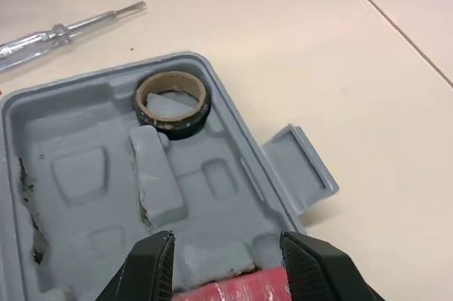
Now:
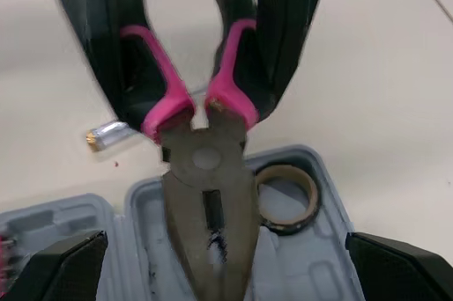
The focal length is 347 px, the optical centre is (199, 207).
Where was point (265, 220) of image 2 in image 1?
[152, 120]
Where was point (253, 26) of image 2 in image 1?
out of view
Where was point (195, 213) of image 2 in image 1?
moved
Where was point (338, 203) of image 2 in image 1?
[226, 98]
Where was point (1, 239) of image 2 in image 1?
out of view
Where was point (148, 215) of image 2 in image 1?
[26, 128]
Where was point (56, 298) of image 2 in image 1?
on the gripper
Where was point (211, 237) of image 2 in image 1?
moved
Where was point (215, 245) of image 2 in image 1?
moved
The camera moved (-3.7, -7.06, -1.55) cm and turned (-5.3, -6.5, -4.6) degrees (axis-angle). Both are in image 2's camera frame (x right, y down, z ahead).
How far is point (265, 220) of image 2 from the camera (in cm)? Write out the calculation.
In image 1: (152, 120)
Lens distortion: small
Without the rotation = (152, 120) rotated by (5.3, 6.5, 4.6) degrees = (199, 84)
Disparity in y = 84 - 220 = -136 px
Pixels from centre = 84 - 207 = -123 px
Depth = (focal length * move down - pixels from centre * move ahead) / disparity = (347 * (-7.06) - (-123) * (-1.55)) / (-136) = (-2449.82 - 190.65) / (-136) = -2640.47 / (-136) = 19.4 cm
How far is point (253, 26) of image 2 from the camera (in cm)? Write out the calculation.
In image 1: out of view, so can't triangulate
Depth by eye ≈ 11.5 cm
